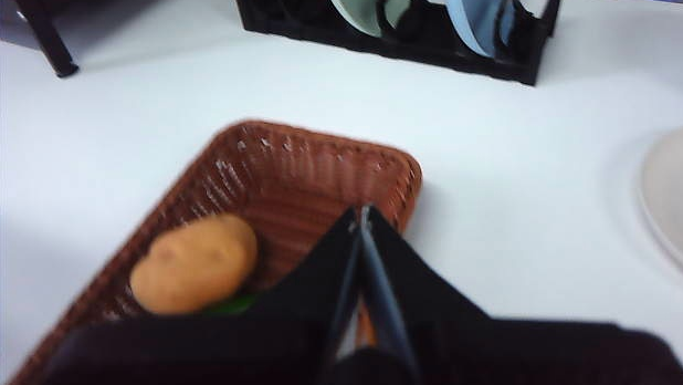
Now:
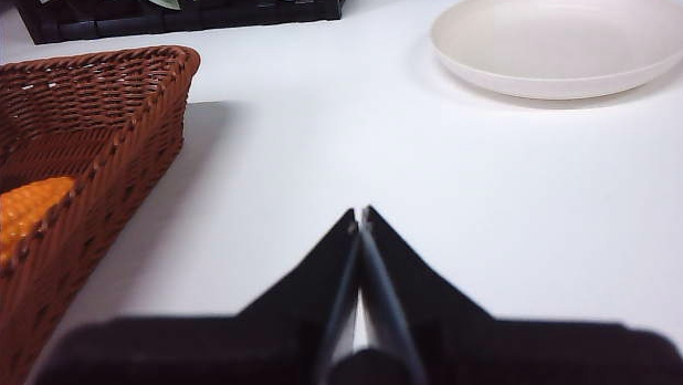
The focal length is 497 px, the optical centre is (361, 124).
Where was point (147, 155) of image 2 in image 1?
hidden
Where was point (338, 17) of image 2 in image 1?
[534, 80]
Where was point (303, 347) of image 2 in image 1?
on the gripper
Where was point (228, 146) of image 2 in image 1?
[427, 244]
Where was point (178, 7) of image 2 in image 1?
[379, 34]
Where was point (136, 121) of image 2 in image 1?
hidden
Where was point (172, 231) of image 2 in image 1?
hidden
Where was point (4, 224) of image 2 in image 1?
hidden
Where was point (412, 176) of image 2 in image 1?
hidden
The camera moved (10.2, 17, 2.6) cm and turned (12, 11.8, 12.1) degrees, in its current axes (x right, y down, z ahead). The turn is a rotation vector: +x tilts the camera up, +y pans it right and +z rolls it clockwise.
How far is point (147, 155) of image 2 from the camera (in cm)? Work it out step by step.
In image 1: hidden, so can't triangulate
Depth ≈ 31.5 cm
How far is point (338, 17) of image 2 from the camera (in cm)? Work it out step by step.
In image 1: (534, 80)
Lens distortion: small
Corrected for the turn = (534, 80) rotated by (-12, -11.8, -12.1) degrees = (424, 161)
Disparity in y = 161 − 17 = 144 px
Pixels from centre = 161 − 124 = 37 px
Depth = (focal length × move down − pixels from centre × move ahead) / disparity = (497 × 17 − 37 × 2.6) / 144 = (8449 − 96.2) / 144 = 8352.8 / 144 = 58.0 cm
